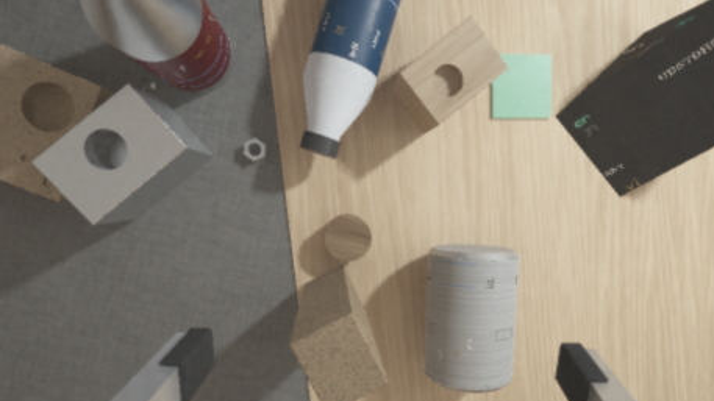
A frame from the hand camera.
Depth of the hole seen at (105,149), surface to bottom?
34 mm
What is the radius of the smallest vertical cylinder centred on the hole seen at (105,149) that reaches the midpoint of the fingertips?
178 mm
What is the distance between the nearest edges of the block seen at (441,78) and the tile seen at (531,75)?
7 mm
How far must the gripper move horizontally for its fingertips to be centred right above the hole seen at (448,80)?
150 mm
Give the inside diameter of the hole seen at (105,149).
27 mm
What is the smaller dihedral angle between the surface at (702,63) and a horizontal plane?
44°
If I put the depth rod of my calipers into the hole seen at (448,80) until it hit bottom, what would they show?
10 mm
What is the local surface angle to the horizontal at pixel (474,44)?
0°
